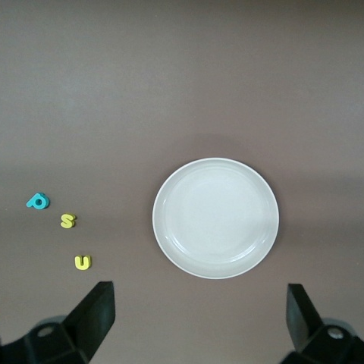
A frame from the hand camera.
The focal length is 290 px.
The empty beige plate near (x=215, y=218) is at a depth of 0.48 meters.
